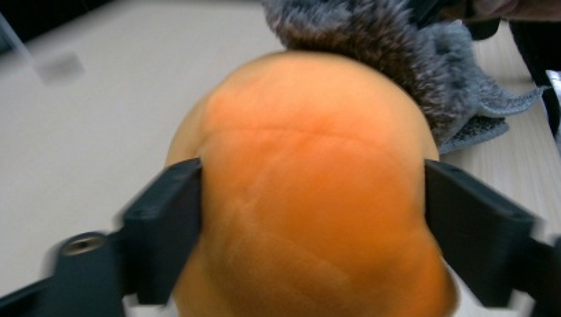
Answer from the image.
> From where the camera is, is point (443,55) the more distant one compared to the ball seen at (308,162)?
yep
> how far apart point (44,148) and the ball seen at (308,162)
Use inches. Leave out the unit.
11
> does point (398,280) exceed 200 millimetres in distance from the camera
nope
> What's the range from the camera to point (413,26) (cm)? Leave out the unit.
12
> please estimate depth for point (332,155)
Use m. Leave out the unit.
0.08
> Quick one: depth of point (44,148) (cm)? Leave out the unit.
25
